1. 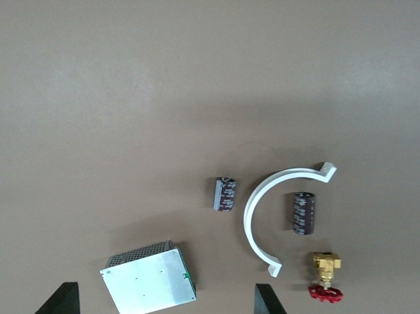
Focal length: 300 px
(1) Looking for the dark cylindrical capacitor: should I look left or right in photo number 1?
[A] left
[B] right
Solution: B
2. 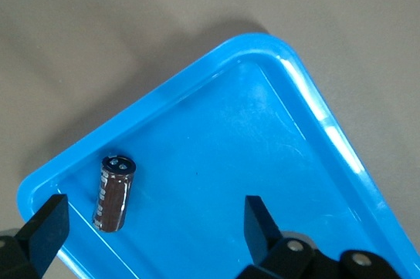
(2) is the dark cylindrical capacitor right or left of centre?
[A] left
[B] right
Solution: A
